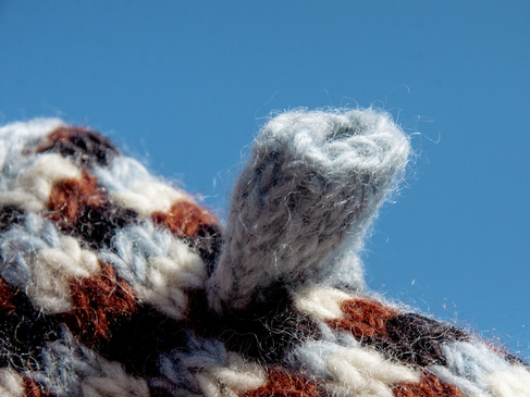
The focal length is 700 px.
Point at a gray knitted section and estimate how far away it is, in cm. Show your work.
Pixel: (307, 201)
Edges: (218, 310), (381, 112)
Size in pixels = √((381 − 218)² + (310 − 112)²) = 256 px
Actual size ≈ 4.0 cm
Depth = focal length × actual size ÷ size in pixels = 700 × 4.0 ÷ 256 = 10.9 cm
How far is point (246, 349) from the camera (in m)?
0.12
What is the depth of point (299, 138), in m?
0.10
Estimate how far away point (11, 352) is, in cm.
12.3
